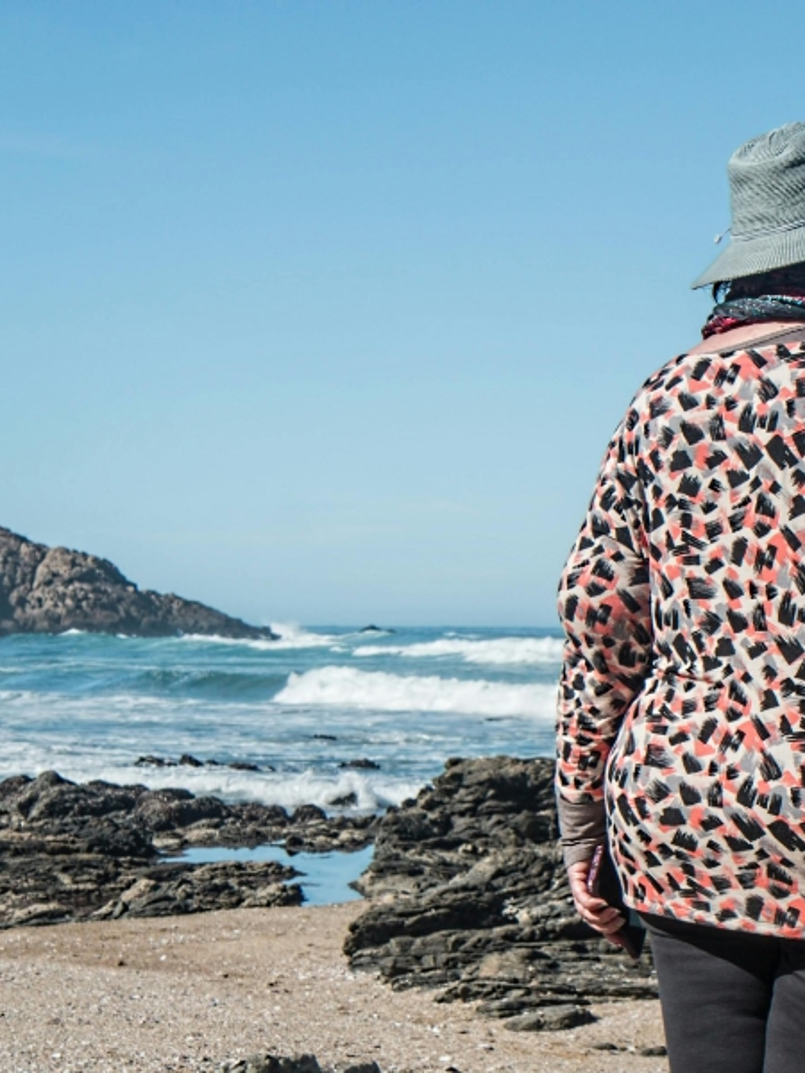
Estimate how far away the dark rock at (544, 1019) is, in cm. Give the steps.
Endpoints: (503, 1025), (596, 1016)
True size ≈ 35.5 cm
Size in pixels = sqrt((596 - 503)^2 + (1025 - 1016)^2) = 93 px
Focal length ≈ 1740 px
Depth = focal length * true size / size in pixels = 1740 * 35.5 / 93 = 664.2 cm
